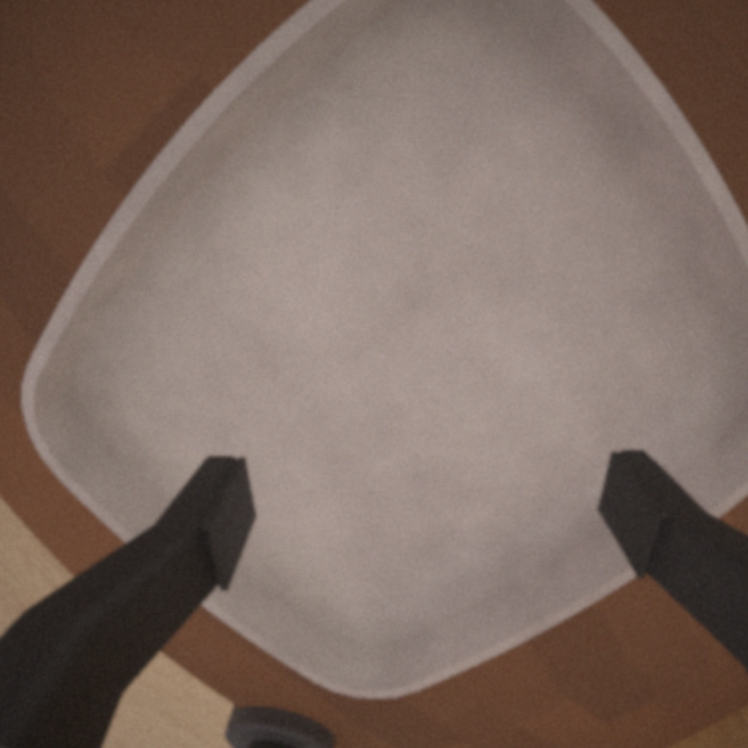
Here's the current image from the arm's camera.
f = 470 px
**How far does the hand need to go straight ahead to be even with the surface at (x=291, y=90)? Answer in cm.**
Roughly 8.0 cm.

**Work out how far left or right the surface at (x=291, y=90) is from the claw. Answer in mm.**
About 45 mm left, I think.

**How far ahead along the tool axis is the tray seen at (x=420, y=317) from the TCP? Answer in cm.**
Roughly 8.1 cm ahead of the tips.

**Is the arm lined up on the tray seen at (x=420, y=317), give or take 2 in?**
Yes.

